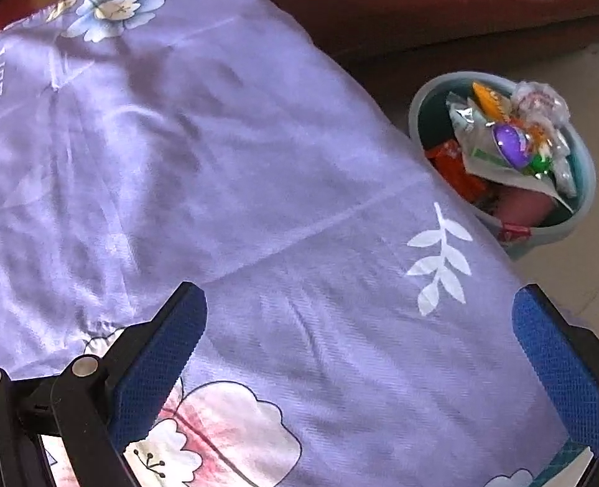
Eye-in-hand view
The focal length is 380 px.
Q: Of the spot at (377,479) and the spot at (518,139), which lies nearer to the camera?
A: the spot at (377,479)
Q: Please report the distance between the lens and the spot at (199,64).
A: 307 mm
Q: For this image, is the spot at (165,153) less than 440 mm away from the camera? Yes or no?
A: yes
